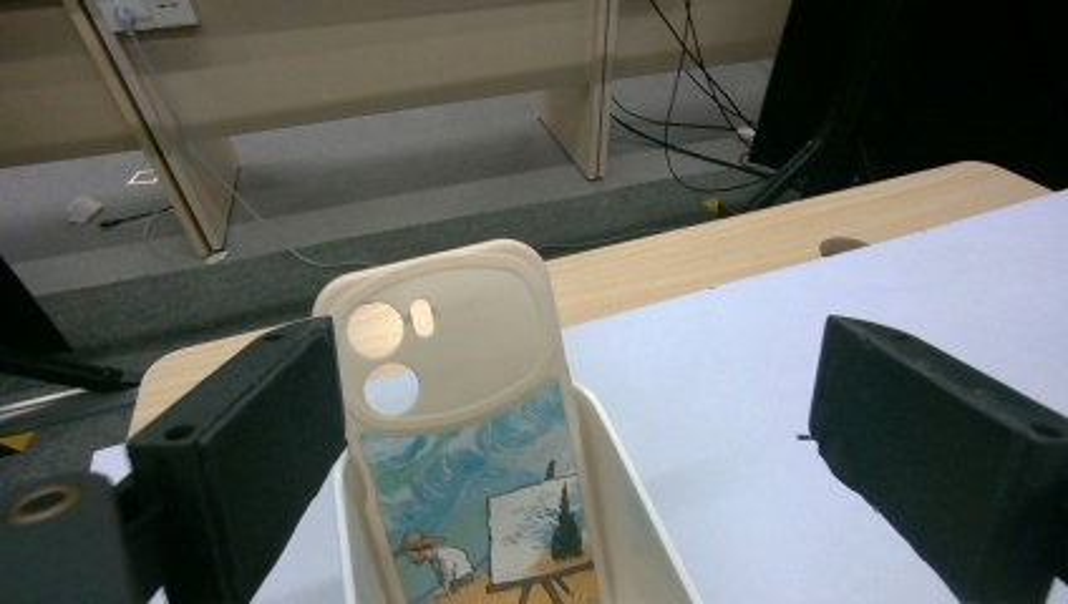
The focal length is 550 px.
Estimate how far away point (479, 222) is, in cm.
167.8
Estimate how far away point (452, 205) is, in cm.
176.6
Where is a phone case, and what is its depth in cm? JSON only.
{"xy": [462, 413], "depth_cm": 19.2}
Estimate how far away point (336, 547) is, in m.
0.266
